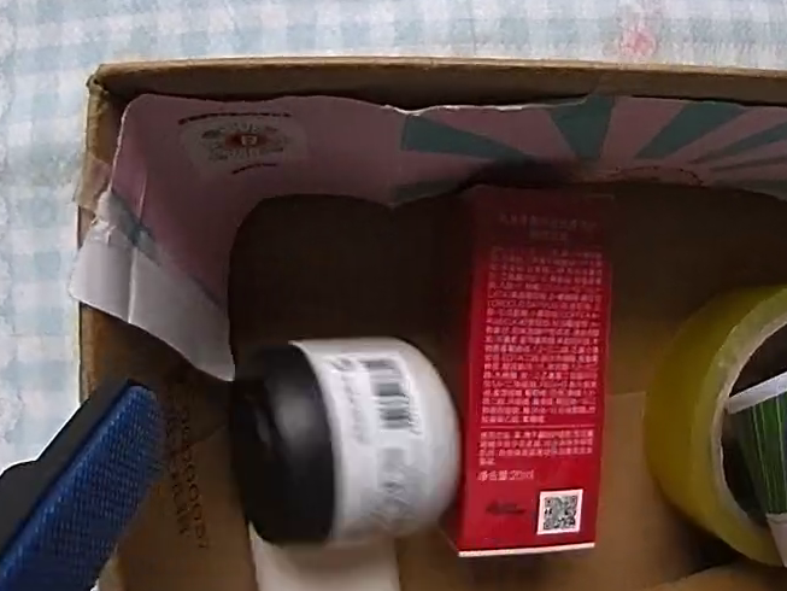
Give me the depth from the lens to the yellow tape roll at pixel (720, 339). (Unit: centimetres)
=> around 21.8 centimetres
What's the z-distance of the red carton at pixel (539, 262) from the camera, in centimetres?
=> around 20.9 centimetres
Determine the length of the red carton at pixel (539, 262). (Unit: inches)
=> around 4.2 inches
